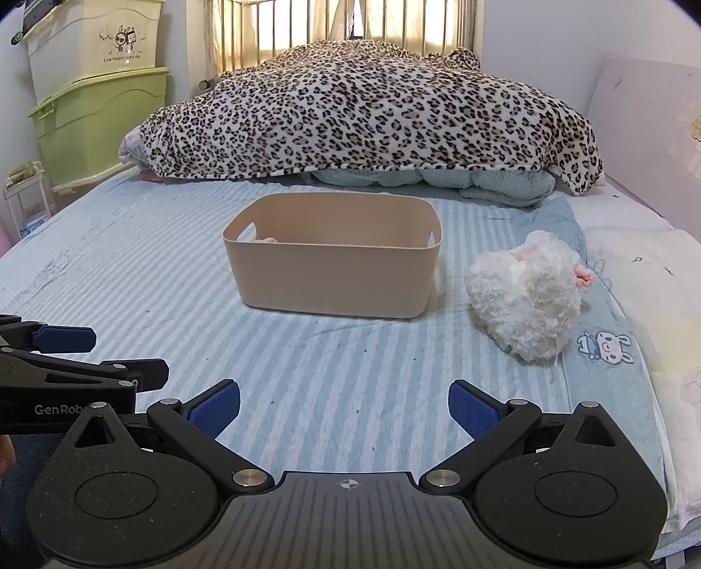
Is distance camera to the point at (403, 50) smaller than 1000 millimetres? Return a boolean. False
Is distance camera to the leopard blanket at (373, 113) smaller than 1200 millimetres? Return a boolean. True
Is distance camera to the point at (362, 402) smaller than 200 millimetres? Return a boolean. False
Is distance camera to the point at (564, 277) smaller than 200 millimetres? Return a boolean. False
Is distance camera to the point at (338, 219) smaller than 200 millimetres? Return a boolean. False
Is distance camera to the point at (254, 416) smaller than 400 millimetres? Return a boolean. True
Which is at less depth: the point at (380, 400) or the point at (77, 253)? The point at (380, 400).
